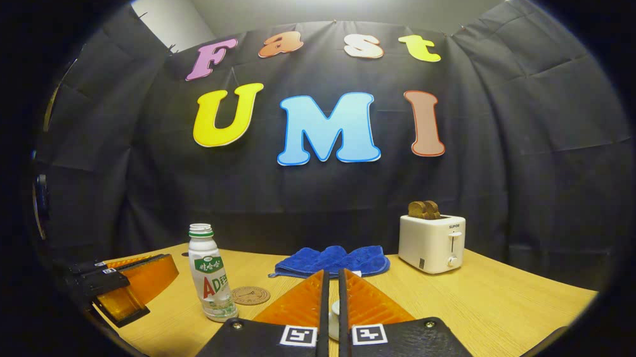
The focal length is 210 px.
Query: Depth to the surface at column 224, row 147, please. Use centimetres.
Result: I'd say 73.3 centimetres.
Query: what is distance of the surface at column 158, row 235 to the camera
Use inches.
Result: It's about 24.3 inches away.
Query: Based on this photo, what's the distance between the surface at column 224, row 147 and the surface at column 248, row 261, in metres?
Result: My estimate is 0.489 metres.
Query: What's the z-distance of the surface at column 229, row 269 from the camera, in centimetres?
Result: The camera is 48.2 centimetres from the surface at column 229, row 269.
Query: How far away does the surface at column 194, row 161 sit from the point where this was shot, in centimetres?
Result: Close to 71.8 centimetres.
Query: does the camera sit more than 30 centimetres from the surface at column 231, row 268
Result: yes
